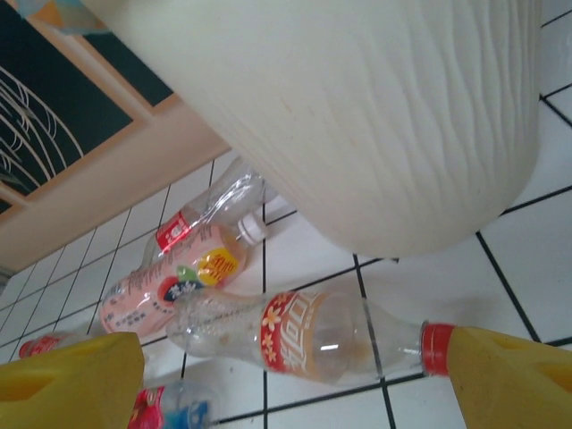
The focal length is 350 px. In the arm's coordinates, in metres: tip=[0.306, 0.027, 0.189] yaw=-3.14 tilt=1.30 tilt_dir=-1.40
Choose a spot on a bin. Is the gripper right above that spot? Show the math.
Bin: at (376, 116)
Going straight down, the gripper lands: below the picture
Offset right in the picture ~ 0.038 m
Offset up in the picture ~ 0.121 m
Picture right, in the arm's axes = (cos(yaw), sin(yaw)) = (cos(-3.14), sin(-3.14)) = (-1.000, -0.002)
Picture up, in the arm's axes = (-sin(yaw), cos(yaw)) = (0.002, -1.000)
Move = offset right * picture right + offset up * picture up = 0.038 * (-1.000, -0.002) + 0.121 * (0.002, -1.000) = (-0.038, -0.121) m
New position = tip + move = (0.306, 0.027) + (-0.038, -0.121) = (0.268, -0.094) m
Length of the move = sqrt((-0.038)**2 + (-0.121)**2) = 0.127 m
Lined up (within 0.02 m)? 0.127 >= 0.02, so no
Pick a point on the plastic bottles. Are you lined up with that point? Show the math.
Plastic bottles: at (303, 335)
Going straight down, the gripper lands: below the picture
Offset right in the picture ~ -0.059 m
Offset up in the picture ~ 0.069 m
Picture right, in the arm's axes = (cos(yaw), sin(yaw)) = (cos(-3.14), sin(-3.14)) = (-1.000, -0.002)
Picture up, in the arm's axes = (-sin(yaw), cos(yaw)) = (0.002, -1.000)
Move = offset right * picture right + offset up * picture up = -0.059 * (-1.000, -0.002) + 0.069 * (0.002, -1.000) = (0.059, -0.069) m
New position = tip + move = (0.306, 0.027) + (0.059, -0.069) = (0.365, -0.042) m
Length of the move = sqrt(0.059**2 + (-0.069)**2) = 0.091 m
Lined up (within 0.02 m)? 0.091 >= 0.02, so no
